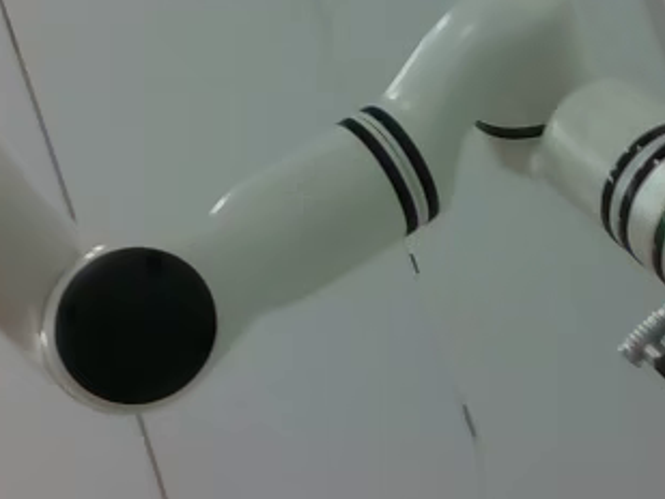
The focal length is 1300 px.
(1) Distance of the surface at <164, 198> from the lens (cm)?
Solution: 178.4 cm
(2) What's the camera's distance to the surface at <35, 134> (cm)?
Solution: 179.1 cm
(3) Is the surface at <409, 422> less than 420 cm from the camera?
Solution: yes
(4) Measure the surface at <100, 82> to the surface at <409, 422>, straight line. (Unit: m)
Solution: 0.623 m
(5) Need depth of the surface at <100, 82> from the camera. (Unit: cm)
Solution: 179.9 cm
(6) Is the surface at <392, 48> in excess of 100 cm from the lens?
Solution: yes
